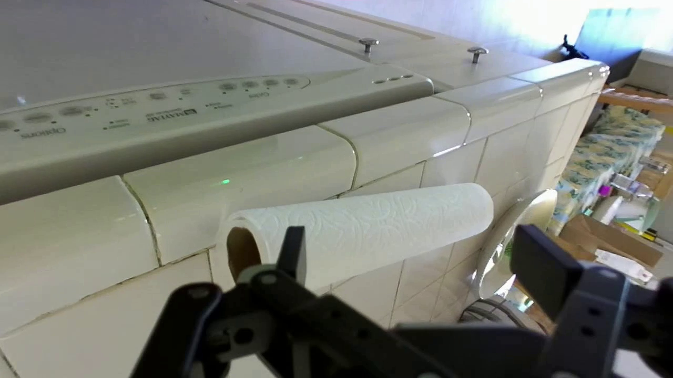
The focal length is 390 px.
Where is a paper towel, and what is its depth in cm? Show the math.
Position in the image: (368, 228)
Edge pixels: (356, 196), (366, 272)
Apparent size = √((366 - 356)² + (272 - 196)²) = 77 px
Physical size ≈ 5.6 cm
Depth = focal length · physical size / apparent size = 390 · 5.6 / 77 = 28.4 cm
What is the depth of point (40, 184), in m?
0.227
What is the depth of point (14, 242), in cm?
18.5
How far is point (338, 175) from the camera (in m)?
0.295
